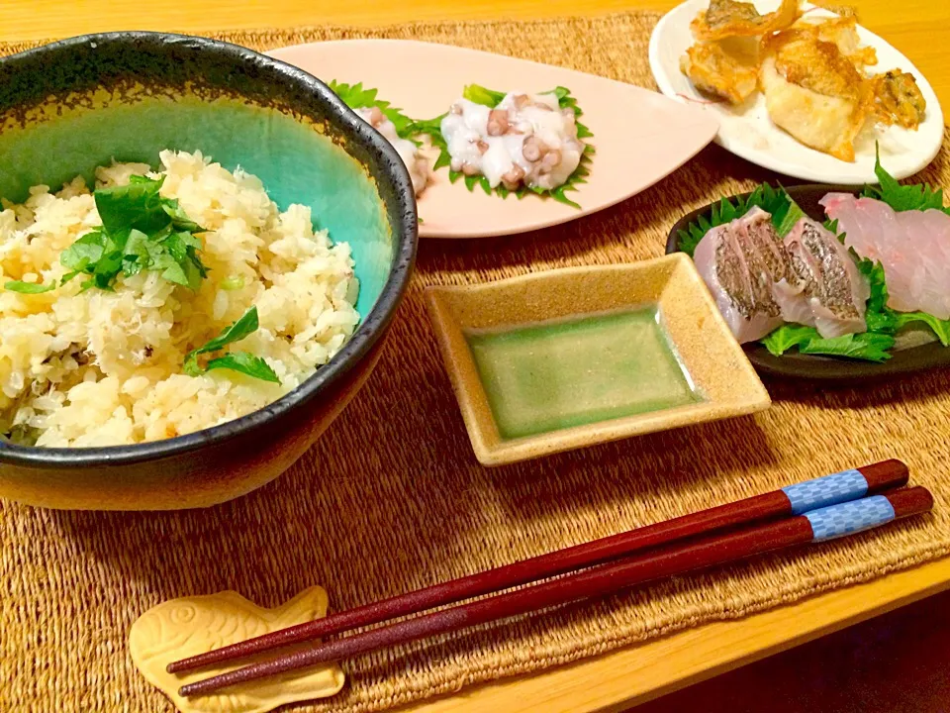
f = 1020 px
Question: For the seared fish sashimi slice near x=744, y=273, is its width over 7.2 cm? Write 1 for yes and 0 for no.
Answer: 0

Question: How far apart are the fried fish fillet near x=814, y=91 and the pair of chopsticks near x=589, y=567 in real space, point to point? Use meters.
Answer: 0.230 m

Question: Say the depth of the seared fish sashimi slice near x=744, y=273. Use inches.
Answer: 13.4 in

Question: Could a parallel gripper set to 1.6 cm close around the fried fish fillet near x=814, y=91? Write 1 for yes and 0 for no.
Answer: 0

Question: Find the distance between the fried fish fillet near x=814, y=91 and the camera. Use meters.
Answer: 0.401 m

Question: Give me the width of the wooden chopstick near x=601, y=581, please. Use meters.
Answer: 0.006 m

